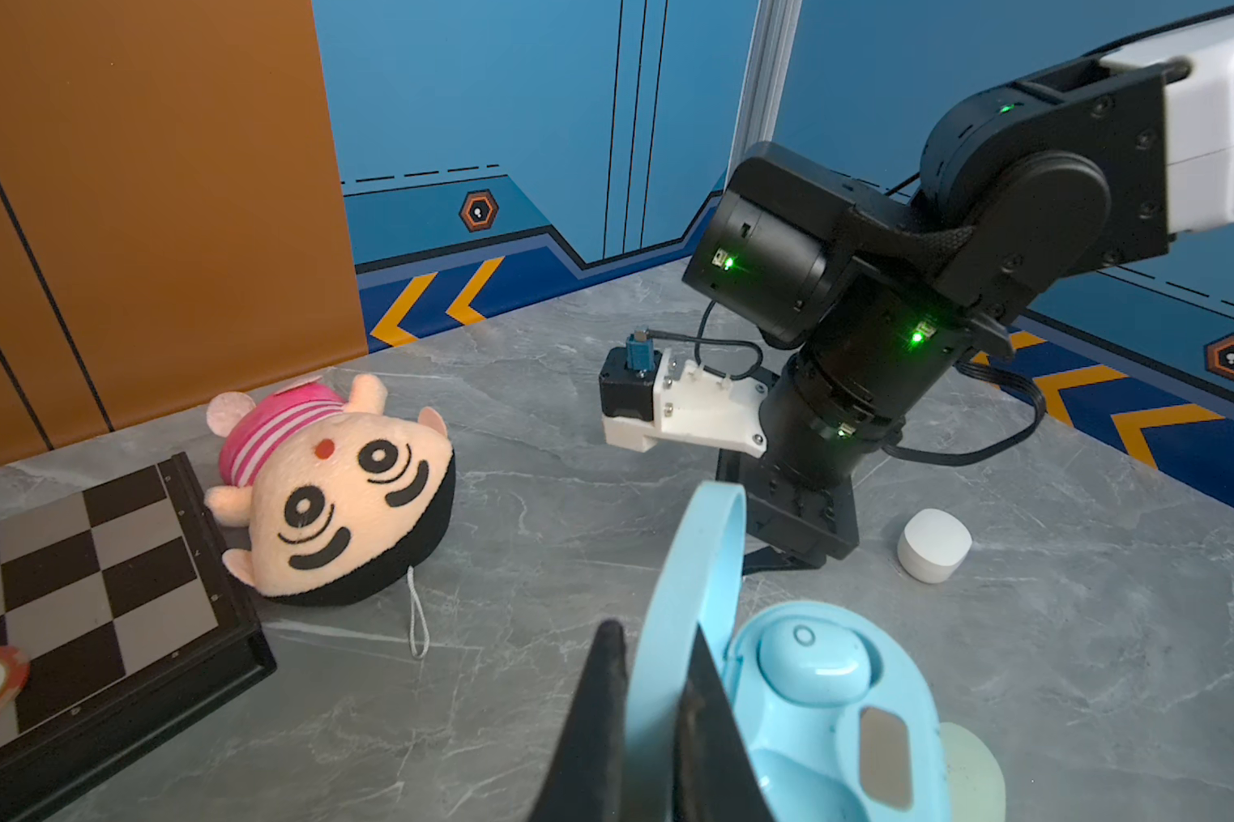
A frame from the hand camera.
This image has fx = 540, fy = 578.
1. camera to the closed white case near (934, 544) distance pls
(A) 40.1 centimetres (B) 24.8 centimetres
(A)
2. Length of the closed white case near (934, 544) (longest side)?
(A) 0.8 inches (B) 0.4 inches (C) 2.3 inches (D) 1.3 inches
(C)
